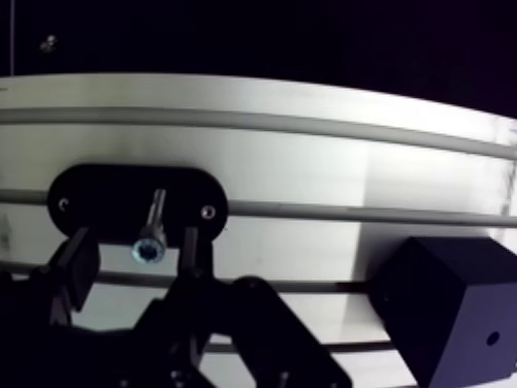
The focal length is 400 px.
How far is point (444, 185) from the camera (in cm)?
22.2
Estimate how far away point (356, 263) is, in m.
0.238
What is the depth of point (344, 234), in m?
0.232
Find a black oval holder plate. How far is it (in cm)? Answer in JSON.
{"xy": [101, 193], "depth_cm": 21.3}
